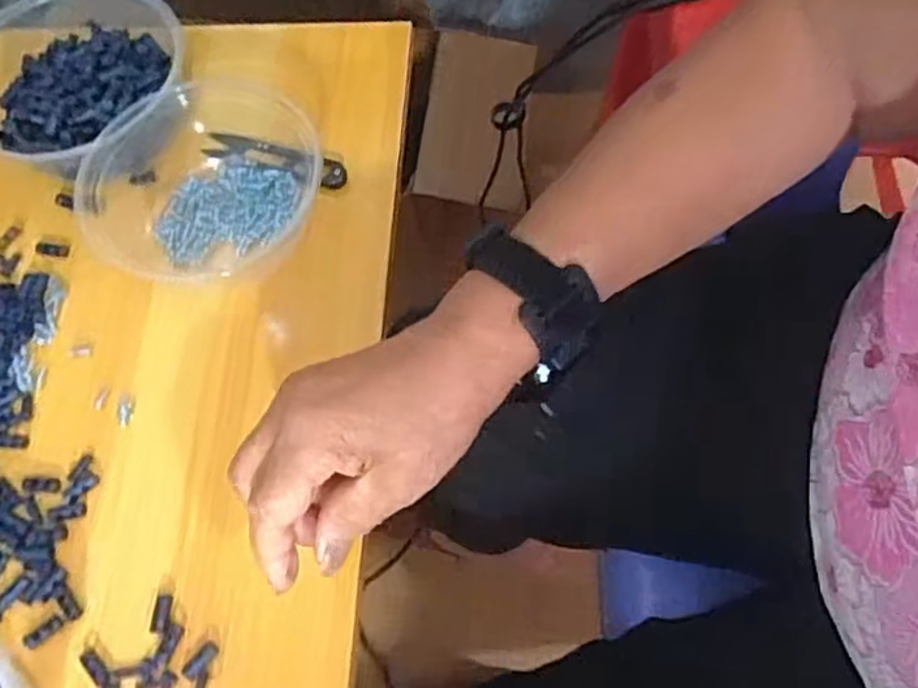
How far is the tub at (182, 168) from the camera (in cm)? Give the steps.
Edge pixels: (73, 185), (321, 185)
Actual size across the line of sight ≈ 14.9 cm
Apparent size = 321 − 73 = 248 px
Focal length ≈ 800 px
Depth = focal length × actual size / apparent size = 800 × 14.9 / 248 = 48.1 cm
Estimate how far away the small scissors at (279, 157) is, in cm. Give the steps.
Edge pixels: (207, 140), (347, 179)
Actual size across the line of sight ≈ 9.4 cm
Apparent size = √((347 − 207)² + (179 − 140)²) = 145 px
Depth = focal length × actual size / apparent size = 800 × 9.4 / 145 = 51.9 cm
